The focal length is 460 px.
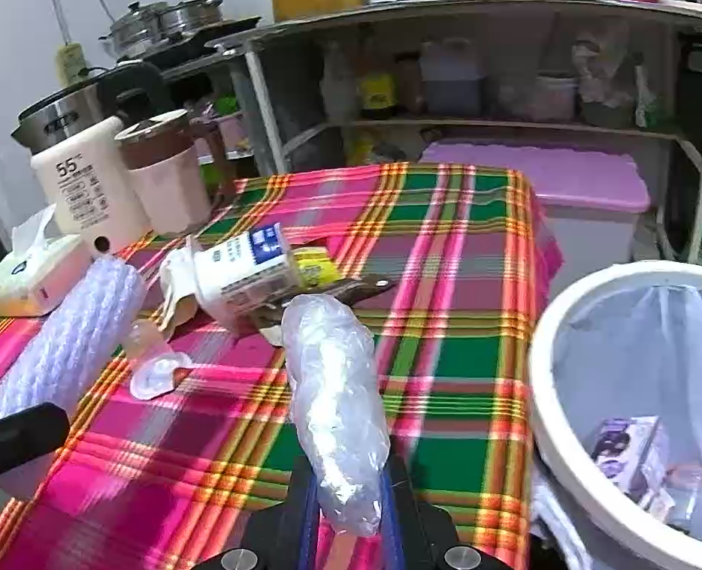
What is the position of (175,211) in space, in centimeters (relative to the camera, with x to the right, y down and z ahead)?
(-19.5, -8.7, 49.2)

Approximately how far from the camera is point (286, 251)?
0.288 metres

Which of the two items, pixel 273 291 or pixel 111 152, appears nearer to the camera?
pixel 273 291

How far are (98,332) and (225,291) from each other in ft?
0.388

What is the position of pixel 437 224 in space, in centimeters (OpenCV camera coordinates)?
(7.5, -5.4, 40.3)

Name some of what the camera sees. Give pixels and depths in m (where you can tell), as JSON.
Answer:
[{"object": "metal shelf", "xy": [498, 70], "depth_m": 1.123}, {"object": "foam sleeve", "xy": [77, 333], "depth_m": 0.165}, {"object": "milk carton", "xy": [243, 272], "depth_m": 0.285}, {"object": "white-rimmed trash bin", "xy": [701, 550], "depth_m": 0.124}, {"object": "crumpled clear plastic wrap", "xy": [335, 393]}]

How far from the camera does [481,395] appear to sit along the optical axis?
0.767ft

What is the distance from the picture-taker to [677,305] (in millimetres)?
288

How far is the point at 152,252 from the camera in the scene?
1.595ft

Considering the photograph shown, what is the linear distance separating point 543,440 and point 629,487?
0.335 ft

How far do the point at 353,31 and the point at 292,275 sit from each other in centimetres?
109.8

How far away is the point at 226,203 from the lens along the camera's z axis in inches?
22.08

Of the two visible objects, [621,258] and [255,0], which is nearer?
[621,258]

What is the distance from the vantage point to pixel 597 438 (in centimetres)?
28.9

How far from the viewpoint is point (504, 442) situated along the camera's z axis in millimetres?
206

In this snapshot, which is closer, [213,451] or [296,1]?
[213,451]

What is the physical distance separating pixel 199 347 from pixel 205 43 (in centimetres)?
93.6

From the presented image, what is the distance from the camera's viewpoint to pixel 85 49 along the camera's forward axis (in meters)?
1.258
